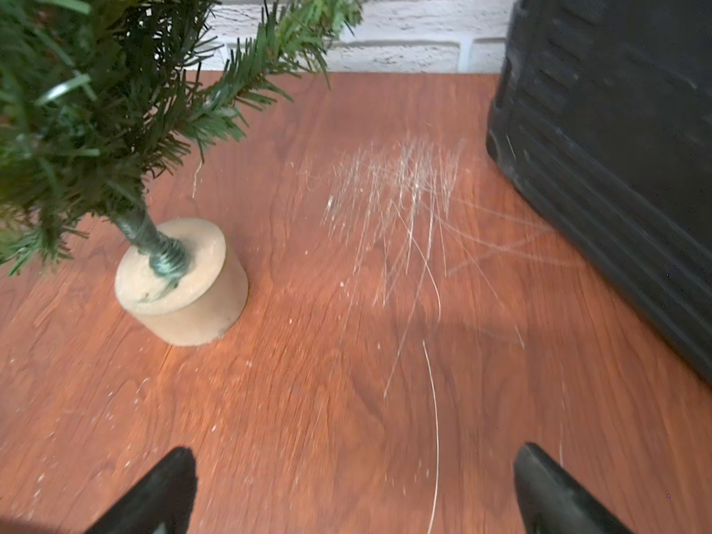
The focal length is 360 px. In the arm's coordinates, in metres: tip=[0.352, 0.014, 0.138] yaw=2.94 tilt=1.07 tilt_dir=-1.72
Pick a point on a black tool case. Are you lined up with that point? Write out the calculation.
Black tool case: at (686, 112)
Where the gripper would land, going straight down: (381, 498)
Offset right in the picture ~ 0.148 m
Offset up in the picture ~ 0.132 m
Picture right, in the arm's axes = (cos(yaw), sin(yaw)) = (cos(2.94), sin(2.94)) = (-0.980, 0.200)
Picture up, in the arm's axes = (-sin(yaw), cos(yaw)) = (-0.200, -0.980)
Move = offset right * picture right + offset up * picture up = 0.148 * (-0.980, 0.200) + 0.132 * (-0.200, -0.980) = (-0.171, -0.100) m
Goal = tip + move = (0.352, 0.014) + (-0.171, -0.100) = (0.181, -0.086) m
Distance to move = sqrt((-0.171)**2 + (-0.100)**2) = 0.198 m
Lined up (within 0.02 m)? 0.198 >= 0.02, so no
